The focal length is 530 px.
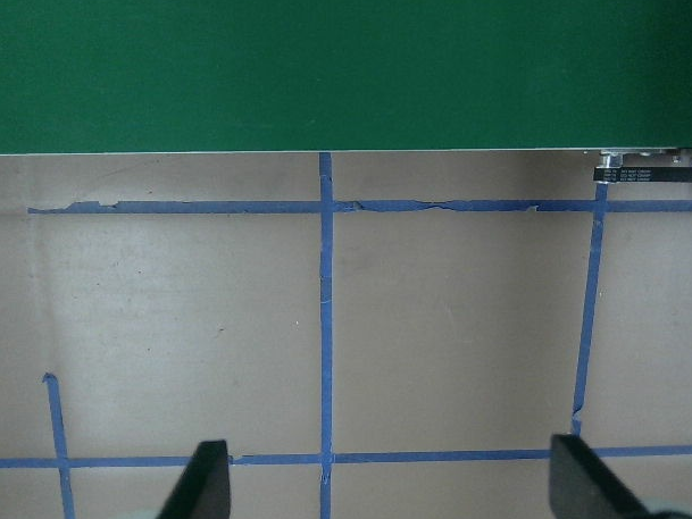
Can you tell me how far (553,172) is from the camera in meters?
0.45

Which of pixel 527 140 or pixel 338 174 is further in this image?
pixel 338 174

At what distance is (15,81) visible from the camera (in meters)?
0.35

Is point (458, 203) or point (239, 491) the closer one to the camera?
point (458, 203)

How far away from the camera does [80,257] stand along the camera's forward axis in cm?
45.3

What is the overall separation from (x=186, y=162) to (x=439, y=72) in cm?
21.6

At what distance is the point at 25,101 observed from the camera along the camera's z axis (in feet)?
1.17

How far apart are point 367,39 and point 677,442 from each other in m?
0.48

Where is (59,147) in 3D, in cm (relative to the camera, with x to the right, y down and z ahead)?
(-19.7, -7.8, 36.3)

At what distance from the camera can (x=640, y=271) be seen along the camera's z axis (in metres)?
0.47

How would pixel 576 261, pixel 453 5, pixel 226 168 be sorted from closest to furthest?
pixel 453 5, pixel 226 168, pixel 576 261

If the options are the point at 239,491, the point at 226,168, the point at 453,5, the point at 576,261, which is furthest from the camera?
the point at 239,491

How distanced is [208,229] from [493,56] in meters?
0.26

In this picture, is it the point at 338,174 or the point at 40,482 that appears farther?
the point at 40,482

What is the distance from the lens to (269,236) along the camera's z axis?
1.495 feet

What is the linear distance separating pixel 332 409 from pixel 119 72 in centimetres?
33.0

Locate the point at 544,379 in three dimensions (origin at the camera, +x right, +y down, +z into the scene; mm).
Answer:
(186, 113, 494)

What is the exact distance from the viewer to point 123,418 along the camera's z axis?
48.6 cm

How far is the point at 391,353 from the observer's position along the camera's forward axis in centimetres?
48.3

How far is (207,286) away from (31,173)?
171mm

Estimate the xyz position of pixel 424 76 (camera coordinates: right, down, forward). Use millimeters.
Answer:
(54, -125, 362)

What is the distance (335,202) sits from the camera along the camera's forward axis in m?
0.45

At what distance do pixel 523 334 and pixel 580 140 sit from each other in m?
0.19
